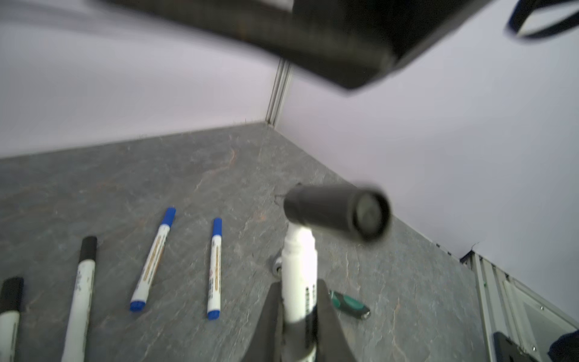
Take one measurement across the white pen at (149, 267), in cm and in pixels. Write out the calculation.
Physical span ≈ 13.3 cm
Edge pixels: (135, 311), (169, 207)
Span in the image = √((169 − 135)² + (311 − 207)²) = 109 px
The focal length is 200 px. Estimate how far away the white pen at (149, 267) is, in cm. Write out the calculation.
Depth = focal length × physical span / span in the image = 200 × 13.3 / 109 = 24.4 cm
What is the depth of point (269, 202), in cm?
41.9
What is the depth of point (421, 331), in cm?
31.0
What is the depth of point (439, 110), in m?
0.496
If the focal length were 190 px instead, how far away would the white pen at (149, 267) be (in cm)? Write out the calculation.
Depth = focal length × physical span / span in the image = 190 × 13.3 / 109 = 23.2 cm
